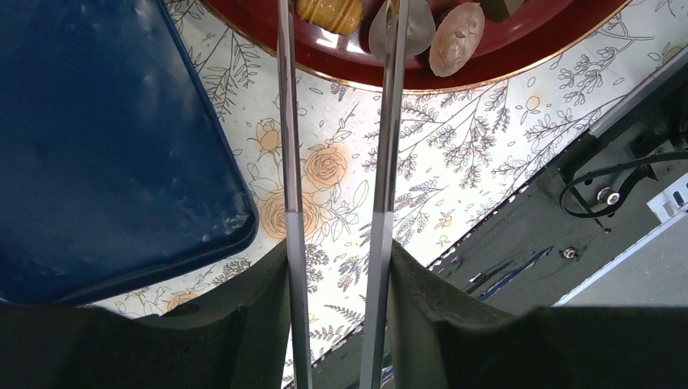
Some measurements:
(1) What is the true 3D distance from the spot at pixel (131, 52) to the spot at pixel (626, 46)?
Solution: about 29cm
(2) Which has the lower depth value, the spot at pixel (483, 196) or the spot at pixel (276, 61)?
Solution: the spot at pixel (276, 61)
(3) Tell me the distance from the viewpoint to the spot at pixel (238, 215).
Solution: about 22cm
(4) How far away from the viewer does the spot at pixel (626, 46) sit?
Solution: about 21cm
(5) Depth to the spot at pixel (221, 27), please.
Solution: about 18cm
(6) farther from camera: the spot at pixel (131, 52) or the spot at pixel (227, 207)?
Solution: the spot at pixel (227, 207)
